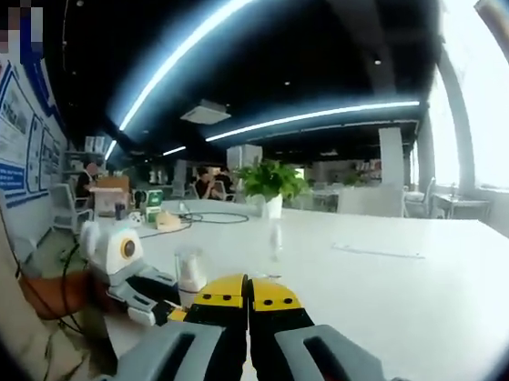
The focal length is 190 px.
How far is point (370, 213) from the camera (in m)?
1.043
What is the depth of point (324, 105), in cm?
343.0
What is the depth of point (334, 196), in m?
3.428
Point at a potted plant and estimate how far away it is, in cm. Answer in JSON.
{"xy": [272, 180], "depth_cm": 95.8}
